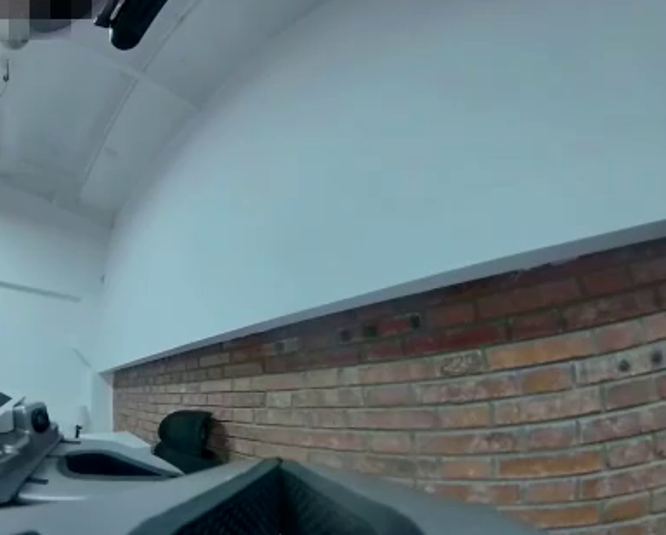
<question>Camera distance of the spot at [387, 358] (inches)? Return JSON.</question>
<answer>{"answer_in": 24}</answer>
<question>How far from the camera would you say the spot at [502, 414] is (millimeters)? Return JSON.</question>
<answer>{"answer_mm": 447}</answer>
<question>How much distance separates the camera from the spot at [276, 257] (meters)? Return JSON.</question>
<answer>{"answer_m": 0.73}</answer>
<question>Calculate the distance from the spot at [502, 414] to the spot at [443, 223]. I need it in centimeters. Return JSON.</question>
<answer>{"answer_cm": 40}</answer>
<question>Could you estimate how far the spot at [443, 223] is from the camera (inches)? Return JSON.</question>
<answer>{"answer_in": 20}</answer>
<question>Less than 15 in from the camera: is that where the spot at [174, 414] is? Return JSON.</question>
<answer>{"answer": false}</answer>
